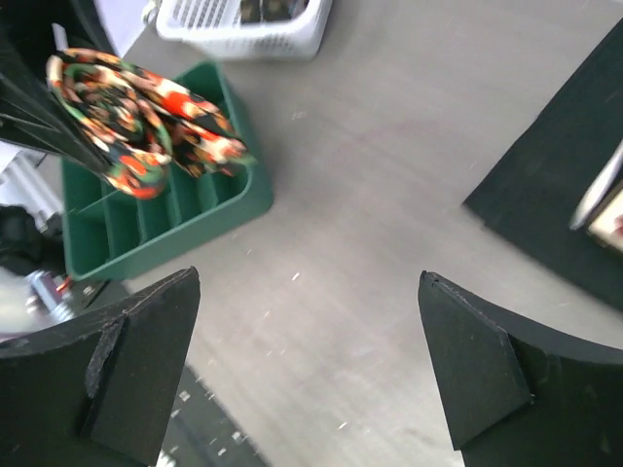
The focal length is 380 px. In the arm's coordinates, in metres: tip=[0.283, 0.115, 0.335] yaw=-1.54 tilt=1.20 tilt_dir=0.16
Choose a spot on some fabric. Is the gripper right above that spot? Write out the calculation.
Fabric: at (143, 119)
Spot straight below the gripper: (401, 327)
Error right in the image: about -0.131 m
Error up in the image: about 0.123 m
Image right, in the arm's axes = (cos(yaw), sin(yaw)) = (cos(-1.54), sin(-1.54)) = (0.031, -1.000)
Image up, in the arm's axes = (-sin(yaw), cos(yaw)) = (1.000, 0.031)
Move = error right * image right + error up * image up = -0.131 * (0.031, -1.000) + 0.123 * (1.000, 0.031) = (0.119, 0.135) m
Goal = tip + move = (0.283, 0.115) + (0.119, 0.135) = (0.402, 0.250) m
Distance to move = sqrt(0.119^2 + 0.135^2) = 0.180 m
Lined up (within 0.02 m)? 0.180 >= 0.02, so no
